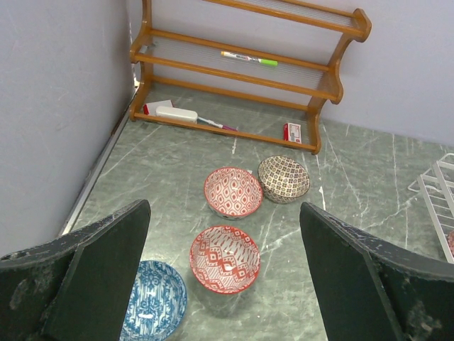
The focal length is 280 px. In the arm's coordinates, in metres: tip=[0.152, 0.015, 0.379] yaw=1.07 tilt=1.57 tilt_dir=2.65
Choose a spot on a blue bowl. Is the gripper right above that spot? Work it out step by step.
Blue bowl: at (158, 300)
Spot straight below the gripper: (184, 335)
Error right in the picture ≈ -0.048 m
Error up in the picture ≈ 0.046 m
Picture right, in the arm's axes = (cos(yaw), sin(yaw)) = (cos(1.07), sin(1.07)) = (0.480, 0.877)
Picture up, in the arm's axes = (-sin(yaw), cos(yaw)) = (-0.877, 0.480)
Move = error right * picture right + error up * picture up = -0.048 * (0.480, 0.877) + 0.046 * (-0.877, 0.480) = (-0.063, -0.020) m
New position = tip + move = (0.152, 0.015) + (-0.063, -0.020) = (0.089, -0.005) m
Length of the move = sqrt((-0.063)^2 + (-0.020)^2) = 0.066 m
Lined up (within 0.02 m)? 0.066 >= 0.02, so no
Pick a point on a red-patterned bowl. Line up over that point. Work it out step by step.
Red-patterned bowl: at (224, 256)
Spot straight below the gripper: (184, 335)
Error right in the picture ≈ 0.058 m
Error up in the picture ≈ 0.130 m
Picture right, in the arm's axes = (cos(yaw), sin(yaw)) = (cos(1.07), sin(1.07)) = (0.480, 0.877)
Picture up, in the arm's axes = (-sin(yaw), cos(yaw)) = (-0.877, 0.480)
Move = error right * picture right + error up * picture up = 0.058 * (0.480, 0.877) + 0.130 * (-0.877, 0.480) = (-0.086, 0.113) m
New position = tip + move = (0.152, 0.015) + (-0.086, 0.113) = (0.066, 0.128) m
Length of the move = sqrt((-0.086)^2 + 0.113^2) = 0.142 m
Lined up before the move (within 0.02 m)? 0.142 >= 0.02, so no
